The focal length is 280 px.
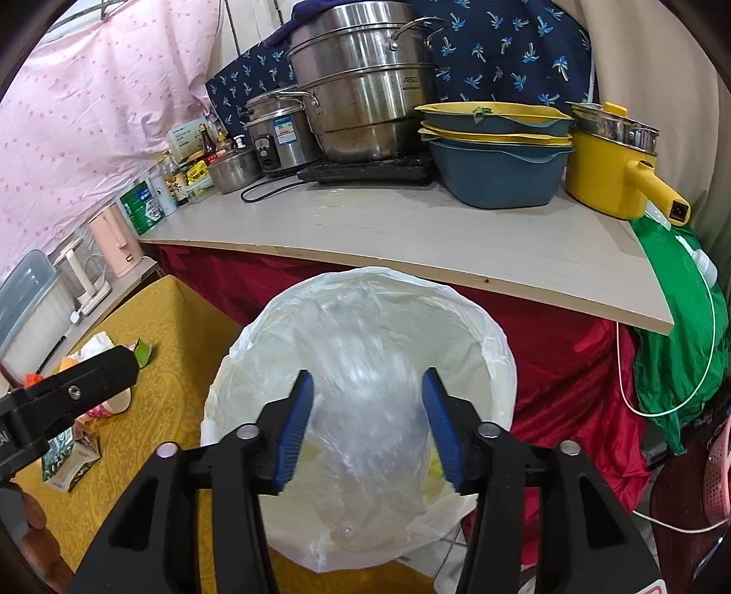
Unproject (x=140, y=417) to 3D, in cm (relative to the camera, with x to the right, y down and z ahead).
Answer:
(-25.7, 13.4, 22.5)

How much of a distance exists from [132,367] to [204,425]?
13.2cm

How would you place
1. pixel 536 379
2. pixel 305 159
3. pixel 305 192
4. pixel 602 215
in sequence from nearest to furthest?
pixel 602 215 < pixel 536 379 < pixel 305 192 < pixel 305 159

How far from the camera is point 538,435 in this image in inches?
19.04

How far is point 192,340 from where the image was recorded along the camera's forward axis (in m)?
0.36

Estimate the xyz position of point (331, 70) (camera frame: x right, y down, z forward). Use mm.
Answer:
(-59, -384, 365)

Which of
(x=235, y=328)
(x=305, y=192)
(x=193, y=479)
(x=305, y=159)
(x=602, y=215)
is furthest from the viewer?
(x=305, y=159)

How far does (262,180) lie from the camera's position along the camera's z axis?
782 mm

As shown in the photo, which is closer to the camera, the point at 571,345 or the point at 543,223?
the point at 543,223

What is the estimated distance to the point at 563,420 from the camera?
44.0 centimetres

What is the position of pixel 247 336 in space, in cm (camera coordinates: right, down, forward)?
(-11.5, 3.8, 25.8)

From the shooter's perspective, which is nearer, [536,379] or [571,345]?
[571,345]

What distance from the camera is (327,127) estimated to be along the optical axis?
1.480ft

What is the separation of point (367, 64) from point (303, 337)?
16.94 inches

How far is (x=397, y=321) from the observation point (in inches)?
11.87

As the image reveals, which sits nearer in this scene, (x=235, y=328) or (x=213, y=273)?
(x=235, y=328)

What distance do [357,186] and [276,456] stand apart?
51.0 cm

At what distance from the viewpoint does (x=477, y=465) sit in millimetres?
65

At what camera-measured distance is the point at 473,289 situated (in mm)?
267

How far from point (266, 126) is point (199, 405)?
687mm

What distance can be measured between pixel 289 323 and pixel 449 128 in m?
0.30

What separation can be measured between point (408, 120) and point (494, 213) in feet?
0.79

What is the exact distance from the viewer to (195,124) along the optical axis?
950mm
